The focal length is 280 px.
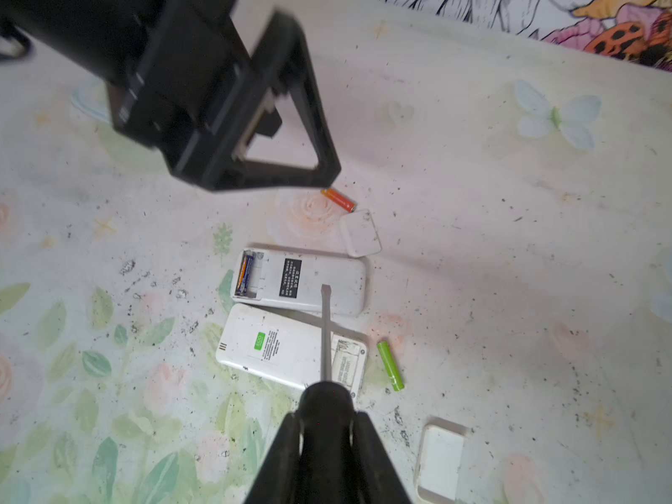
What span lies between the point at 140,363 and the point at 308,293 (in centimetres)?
17.9

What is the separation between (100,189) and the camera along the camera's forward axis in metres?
0.332

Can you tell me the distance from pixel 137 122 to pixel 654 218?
470mm

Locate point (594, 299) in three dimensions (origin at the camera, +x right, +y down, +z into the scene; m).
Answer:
(0.261, 0.045, 0.292)

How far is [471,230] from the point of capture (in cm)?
31.6

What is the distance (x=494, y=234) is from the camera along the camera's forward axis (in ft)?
1.030

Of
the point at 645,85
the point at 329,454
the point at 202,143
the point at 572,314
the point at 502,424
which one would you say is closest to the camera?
the point at 329,454

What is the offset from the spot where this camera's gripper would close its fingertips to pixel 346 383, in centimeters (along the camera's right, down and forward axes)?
(1.4, 6.1, 17.0)

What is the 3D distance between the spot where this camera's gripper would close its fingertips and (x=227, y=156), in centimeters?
9.8

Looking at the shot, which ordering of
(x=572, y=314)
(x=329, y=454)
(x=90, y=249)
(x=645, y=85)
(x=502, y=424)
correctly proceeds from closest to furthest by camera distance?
(x=329, y=454) < (x=502, y=424) < (x=572, y=314) < (x=90, y=249) < (x=645, y=85)

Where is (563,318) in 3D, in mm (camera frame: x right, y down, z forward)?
(225, 63, 285)

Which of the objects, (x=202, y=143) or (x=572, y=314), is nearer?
(x=202, y=143)

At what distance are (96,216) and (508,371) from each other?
1.535 ft

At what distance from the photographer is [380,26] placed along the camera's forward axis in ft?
1.366

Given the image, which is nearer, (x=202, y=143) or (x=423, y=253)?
(x=202, y=143)

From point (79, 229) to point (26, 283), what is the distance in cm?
7.4

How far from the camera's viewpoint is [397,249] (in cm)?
30.9

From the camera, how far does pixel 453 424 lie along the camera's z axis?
0.833 feet

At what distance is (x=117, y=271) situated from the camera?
0.981 feet

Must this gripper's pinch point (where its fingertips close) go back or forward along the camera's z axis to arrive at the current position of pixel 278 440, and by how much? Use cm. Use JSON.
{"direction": "back", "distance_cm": 1.8}

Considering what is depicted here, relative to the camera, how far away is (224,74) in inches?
4.02

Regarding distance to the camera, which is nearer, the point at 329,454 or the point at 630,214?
the point at 329,454

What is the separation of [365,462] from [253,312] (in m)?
0.221

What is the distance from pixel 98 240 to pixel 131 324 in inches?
4.10

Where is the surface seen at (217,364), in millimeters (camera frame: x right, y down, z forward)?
(-117, 104, 269)

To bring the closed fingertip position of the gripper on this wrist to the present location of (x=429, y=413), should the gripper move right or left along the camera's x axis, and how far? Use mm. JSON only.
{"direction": "right", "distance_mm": 91}

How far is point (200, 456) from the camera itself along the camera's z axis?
9.59 inches
